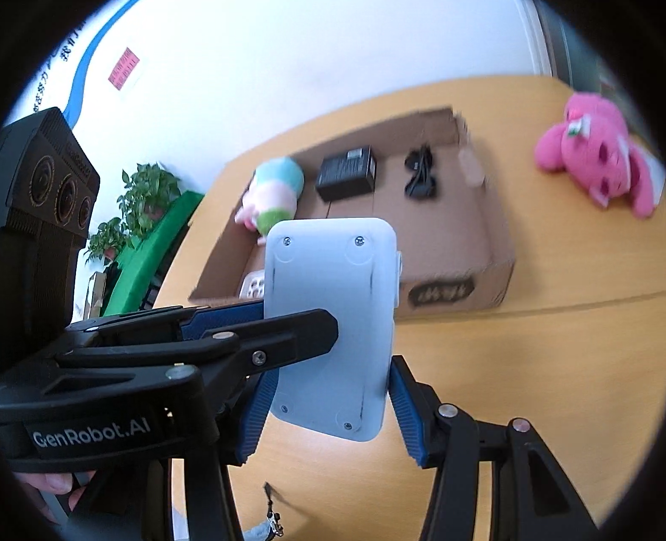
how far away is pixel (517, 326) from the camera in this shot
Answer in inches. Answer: 9.2 in.
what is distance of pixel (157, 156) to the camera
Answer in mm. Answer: 995 mm.
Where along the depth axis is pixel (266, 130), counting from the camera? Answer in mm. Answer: 896 mm.
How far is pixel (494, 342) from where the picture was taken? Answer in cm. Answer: 23.9 cm.
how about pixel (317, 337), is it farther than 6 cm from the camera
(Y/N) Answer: Y.
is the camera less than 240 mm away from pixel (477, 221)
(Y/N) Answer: N.
